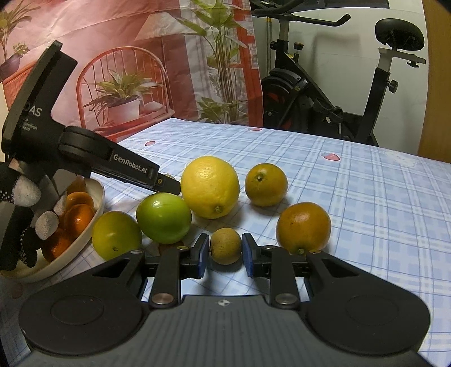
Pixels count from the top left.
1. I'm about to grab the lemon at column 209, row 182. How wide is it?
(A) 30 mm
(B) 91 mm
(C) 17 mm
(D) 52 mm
(D) 52 mm
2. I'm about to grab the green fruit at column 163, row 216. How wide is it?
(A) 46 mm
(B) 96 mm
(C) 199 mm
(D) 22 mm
(A) 46 mm
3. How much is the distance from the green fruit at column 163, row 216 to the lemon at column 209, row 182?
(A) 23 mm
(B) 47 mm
(B) 47 mm
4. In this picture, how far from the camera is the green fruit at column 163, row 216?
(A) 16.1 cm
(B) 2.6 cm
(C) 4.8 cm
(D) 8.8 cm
(A) 16.1 cm
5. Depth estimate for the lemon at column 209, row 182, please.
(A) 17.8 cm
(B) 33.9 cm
(A) 17.8 cm
